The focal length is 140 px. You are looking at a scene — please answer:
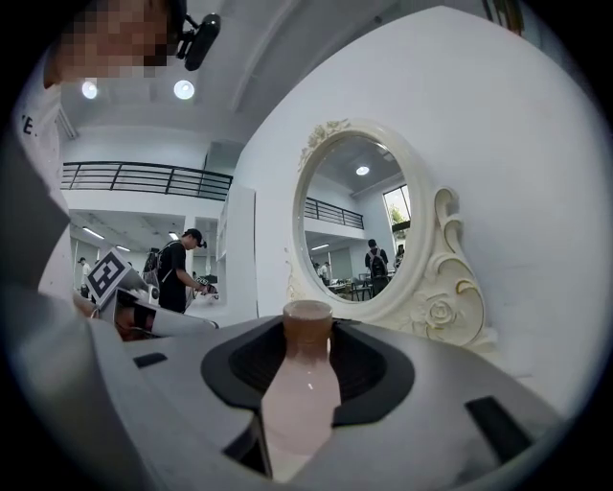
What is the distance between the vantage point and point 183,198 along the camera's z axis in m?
2.637

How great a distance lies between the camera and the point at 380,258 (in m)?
0.344

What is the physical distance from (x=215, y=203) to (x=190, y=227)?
82.8 cm

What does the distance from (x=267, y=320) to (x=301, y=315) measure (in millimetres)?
24

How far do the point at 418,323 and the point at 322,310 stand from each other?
0.285m

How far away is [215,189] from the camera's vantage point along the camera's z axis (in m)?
3.265

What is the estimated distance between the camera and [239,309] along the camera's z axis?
1.077 m

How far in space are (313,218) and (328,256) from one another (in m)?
0.174

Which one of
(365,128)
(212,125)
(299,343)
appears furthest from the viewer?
(212,125)

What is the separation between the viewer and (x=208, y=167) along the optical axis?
3.462 metres

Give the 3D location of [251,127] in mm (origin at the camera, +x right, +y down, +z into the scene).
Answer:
(-1843, -3805, 3852)

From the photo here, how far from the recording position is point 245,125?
3745mm

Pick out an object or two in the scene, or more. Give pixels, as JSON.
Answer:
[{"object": "small container", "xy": [303, 402]}]

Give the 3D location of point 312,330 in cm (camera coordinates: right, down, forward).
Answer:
(0.3, 5.6, 8.4)

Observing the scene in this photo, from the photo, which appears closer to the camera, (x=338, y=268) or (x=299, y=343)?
(x=299, y=343)

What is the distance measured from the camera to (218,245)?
164.3cm

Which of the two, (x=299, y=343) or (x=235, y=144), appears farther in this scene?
(x=235, y=144)

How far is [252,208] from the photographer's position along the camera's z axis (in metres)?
1.335
